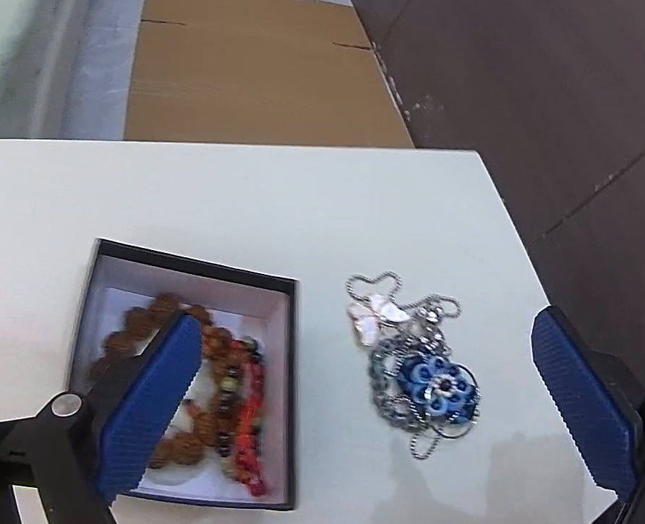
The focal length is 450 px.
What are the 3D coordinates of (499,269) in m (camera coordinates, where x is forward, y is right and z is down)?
(0.362, 0.151, 0.010)

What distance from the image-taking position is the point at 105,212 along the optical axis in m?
0.262

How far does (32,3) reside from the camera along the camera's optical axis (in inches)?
13.40

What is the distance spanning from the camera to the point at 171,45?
95.3cm

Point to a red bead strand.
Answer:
(247, 441)

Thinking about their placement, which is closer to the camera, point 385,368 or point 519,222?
point 385,368

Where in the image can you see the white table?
(235,199)

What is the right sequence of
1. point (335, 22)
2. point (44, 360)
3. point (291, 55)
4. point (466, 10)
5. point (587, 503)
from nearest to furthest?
point (44, 360) < point (587, 503) < point (466, 10) < point (291, 55) < point (335, 22)

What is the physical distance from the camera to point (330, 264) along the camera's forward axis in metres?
0.310

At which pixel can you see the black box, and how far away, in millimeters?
[285,379], 211 millimeters

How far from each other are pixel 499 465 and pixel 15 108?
52.1cm

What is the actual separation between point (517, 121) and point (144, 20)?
935 millimetres

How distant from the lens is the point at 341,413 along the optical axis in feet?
0.869

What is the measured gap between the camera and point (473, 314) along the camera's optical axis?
0.333 m

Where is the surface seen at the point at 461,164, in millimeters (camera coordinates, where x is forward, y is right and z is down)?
(407, 134, -93)

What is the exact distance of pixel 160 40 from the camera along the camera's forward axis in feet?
3.105

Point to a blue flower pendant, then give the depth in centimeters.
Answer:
(441, 387), 27.1 centimeters

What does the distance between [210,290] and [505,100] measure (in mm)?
783

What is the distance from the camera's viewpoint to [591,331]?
667 millimetres

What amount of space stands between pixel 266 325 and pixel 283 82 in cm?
90.9

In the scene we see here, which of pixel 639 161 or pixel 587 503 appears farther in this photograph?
pixel 639 161
